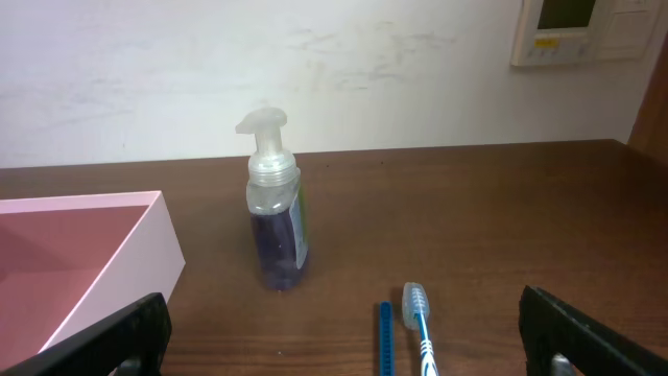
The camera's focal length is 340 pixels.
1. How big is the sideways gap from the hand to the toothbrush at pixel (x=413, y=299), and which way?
To be in line with the toothbrush at pixel (x=413, y=299), the fingertips should slide 7.0 cm to the right.
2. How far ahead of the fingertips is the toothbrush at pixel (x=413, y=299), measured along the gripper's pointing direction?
Moving straight along its axis, the tool tip reaches the level of the toothbrush at pixel (x=413, y=299) after 15.2 cm.
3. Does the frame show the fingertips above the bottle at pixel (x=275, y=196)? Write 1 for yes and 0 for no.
0.
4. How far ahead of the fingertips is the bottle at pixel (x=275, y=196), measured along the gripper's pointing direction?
The fingertips would come level with the bottle at pixel (x=275, y=196) after a forward move of 18.5 cm.
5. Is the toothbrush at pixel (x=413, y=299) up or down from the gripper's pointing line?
To aim directly at the toothbrush at pixel (x=413, y=299), the end effector must shift, in its own frame, down.
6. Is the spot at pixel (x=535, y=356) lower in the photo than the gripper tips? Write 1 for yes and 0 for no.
1.
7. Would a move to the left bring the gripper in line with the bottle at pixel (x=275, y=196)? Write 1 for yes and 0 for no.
1
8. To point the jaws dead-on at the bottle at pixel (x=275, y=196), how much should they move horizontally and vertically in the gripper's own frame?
In gripper coordinates, pointing the fingers straight at the bottle at pixel (x=275, y=196) calls for a shift of 4.8 cm to the left and 5.5 cm down.
